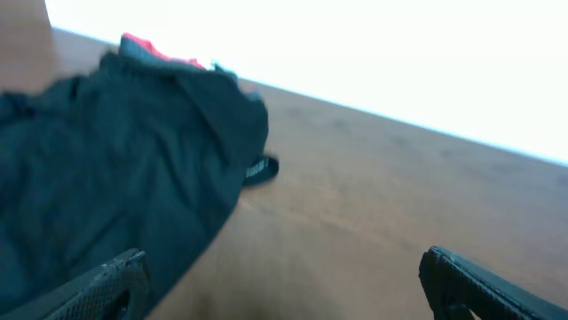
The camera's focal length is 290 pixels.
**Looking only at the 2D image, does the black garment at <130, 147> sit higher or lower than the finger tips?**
higher

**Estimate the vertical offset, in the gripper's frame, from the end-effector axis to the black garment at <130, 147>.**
42 mm down

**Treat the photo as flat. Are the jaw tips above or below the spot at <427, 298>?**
above

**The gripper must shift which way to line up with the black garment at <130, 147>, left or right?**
left

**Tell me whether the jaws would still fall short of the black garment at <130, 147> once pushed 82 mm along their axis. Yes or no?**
yes

